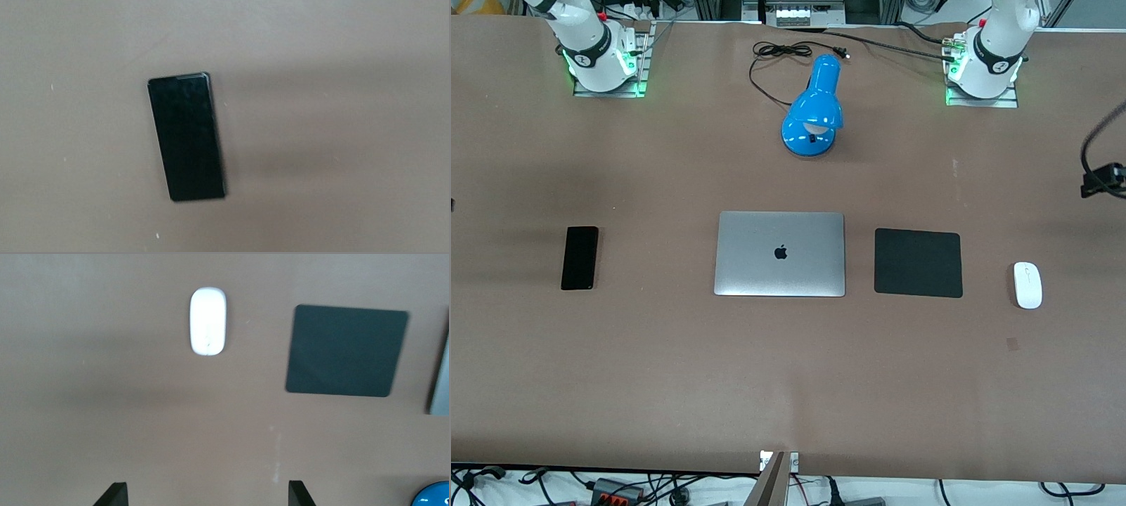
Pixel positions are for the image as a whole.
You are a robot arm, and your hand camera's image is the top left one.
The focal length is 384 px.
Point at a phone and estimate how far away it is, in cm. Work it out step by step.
Position in the image: (187, 137)
Opposite edges: (177, 76), (197, 199)
Size in pixels = sqrt((197 - 177)^2 + (199 - 76)^2) = 125 px
Actual size: about 15.6 cm
Depth = focal length * actual size / size in pixels = 384 * 15.6 / 125 = 47.9 cm
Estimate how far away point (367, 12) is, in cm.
41.7
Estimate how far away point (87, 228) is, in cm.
51.7
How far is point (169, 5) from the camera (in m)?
0.422
